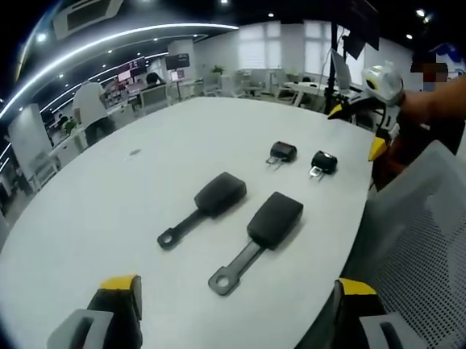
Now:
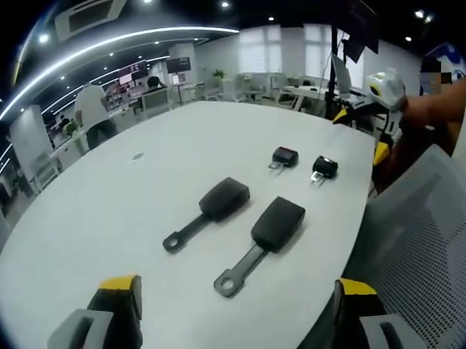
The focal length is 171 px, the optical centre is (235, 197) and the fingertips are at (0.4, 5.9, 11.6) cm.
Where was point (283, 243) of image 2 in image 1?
[280, 240]
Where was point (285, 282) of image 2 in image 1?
[282, 280]
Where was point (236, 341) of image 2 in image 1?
[232, 341]
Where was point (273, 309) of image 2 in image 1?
[270, 308]
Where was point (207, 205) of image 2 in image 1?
[203, 200]
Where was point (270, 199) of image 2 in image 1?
[267, 194]
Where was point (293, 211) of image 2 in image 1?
[290, 207]
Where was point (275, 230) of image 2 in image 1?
[272, 226]
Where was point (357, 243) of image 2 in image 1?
[357, 239]
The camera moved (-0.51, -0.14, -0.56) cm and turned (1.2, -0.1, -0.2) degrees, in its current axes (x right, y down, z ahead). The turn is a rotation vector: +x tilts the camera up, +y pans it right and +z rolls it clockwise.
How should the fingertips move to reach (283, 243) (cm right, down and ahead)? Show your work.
In image 1: (280, 240)
Lens distortion: small
Without the rotation = (280, 240) rotated by (-1.2, 0.1, 0.2) degrees = (280, 244)
Parallax in x = 280 - 283 = -3 px, too small to triangulate
Estimated depth ≈ 20.7 cm
Right of the camera ≈ 6.1 cm
Down from the camera ≈ 5.9 cm
From the fingertips = (right, down, depth) - fingertips = (6.1, 5.9, 20.7) - (0.4, 5.9, 11.6) = (5.7, 0.0, 9.1) cm
Is that point where the fingertips would close? no
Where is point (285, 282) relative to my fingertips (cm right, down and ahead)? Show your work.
In image 1: (282, 280)
Lens distortion: too large to triangulate
Estimated depth ≈ 18.0 cm
Right of the camera ≈ 5.8 cm
Down from the camera ≈ 10.1 cm
From the fingertips = (right, down, depth) - fingertips = (5.8, 10.1, 18.0) - (0.4, 5.9, 11.6) = (5.4, 4.2, 6.4) cm
Is that point where the fingertips would close? no
